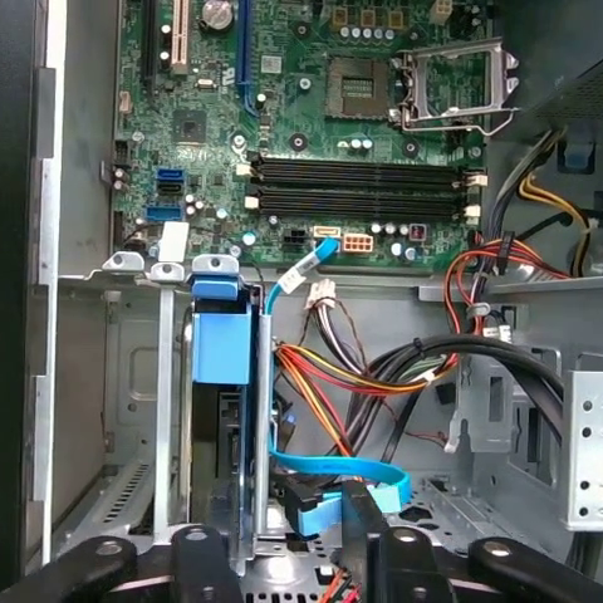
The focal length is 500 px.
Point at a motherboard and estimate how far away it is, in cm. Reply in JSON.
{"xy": [263, 137], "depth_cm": 33.0}
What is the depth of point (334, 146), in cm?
33.2
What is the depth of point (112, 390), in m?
0.341
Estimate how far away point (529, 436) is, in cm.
33.9
